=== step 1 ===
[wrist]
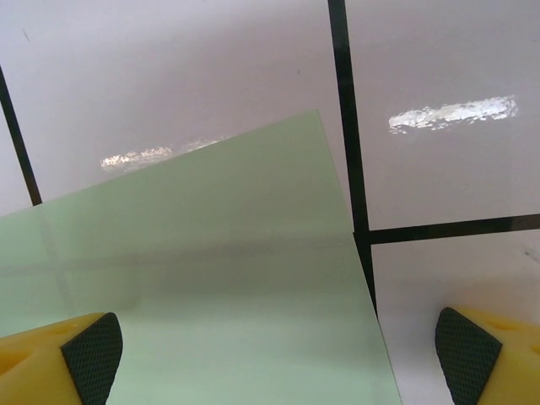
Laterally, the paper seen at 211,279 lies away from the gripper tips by 20 millimeters left.
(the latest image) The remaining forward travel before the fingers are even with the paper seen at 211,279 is 13 millimeters.
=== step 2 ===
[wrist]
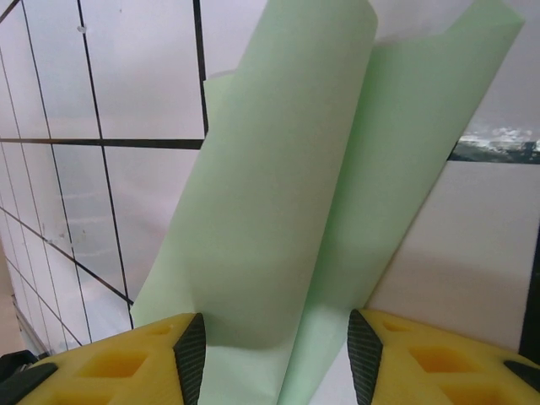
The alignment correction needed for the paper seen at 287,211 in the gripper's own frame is 2 millimeters right and 34 millimeters up.
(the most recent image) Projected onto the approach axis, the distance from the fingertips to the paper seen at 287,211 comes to 7 millimeters.
